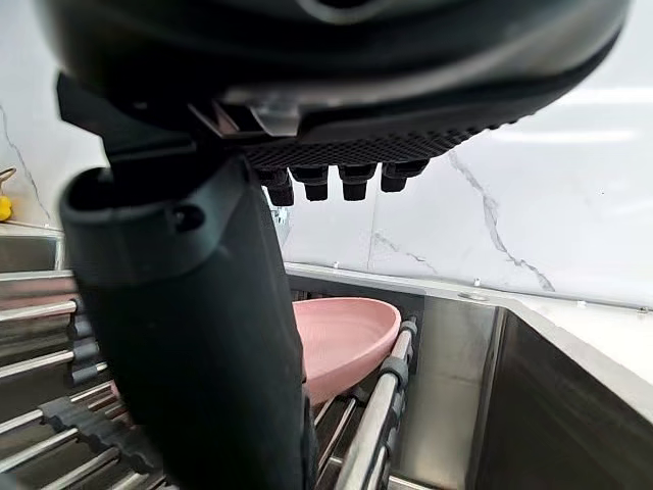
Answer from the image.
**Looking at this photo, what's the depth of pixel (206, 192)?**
0.047 meters.

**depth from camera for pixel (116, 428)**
0.179 meters.

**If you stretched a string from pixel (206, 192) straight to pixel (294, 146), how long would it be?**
0.026 meters.

